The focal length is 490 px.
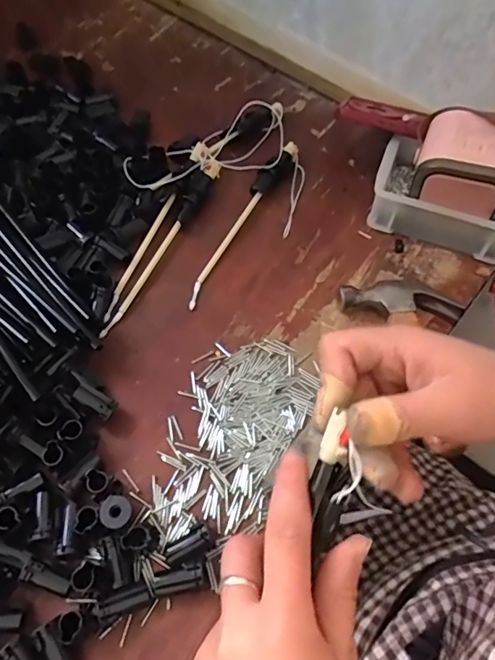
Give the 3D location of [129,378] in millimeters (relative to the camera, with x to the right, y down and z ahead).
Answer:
(-103, 43, 429)

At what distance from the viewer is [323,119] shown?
0.593 m

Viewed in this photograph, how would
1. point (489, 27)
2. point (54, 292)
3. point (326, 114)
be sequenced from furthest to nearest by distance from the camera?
1. point (326, 114)
2. point (489, 27)
3. point (54, 292)

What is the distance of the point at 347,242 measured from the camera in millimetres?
507

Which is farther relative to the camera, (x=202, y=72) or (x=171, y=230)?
(x=202, y=72)

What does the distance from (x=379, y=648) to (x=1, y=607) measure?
0.266 m

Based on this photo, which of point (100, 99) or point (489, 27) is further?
point (100, 99)

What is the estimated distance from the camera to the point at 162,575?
344 millimetres

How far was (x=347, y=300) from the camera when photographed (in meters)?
0.451

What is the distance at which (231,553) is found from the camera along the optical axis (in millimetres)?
234

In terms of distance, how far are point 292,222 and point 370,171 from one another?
0.384 feet

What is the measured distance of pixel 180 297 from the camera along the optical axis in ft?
1.550

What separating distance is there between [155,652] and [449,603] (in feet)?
0.688

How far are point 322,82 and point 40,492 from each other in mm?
544

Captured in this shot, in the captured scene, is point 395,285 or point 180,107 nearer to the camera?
point 395,285

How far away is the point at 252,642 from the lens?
19.8cm

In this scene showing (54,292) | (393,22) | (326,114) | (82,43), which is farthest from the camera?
(82,43)

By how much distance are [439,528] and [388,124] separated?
40.4cm

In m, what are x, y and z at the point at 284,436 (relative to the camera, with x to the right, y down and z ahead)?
(0.030, 0.088, 0.403)

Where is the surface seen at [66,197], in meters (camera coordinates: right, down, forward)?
(-0.186, -0.137, 0.503)

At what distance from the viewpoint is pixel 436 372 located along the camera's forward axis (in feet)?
0.774

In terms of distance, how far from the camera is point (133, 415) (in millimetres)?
415

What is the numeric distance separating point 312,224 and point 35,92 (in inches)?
14.55
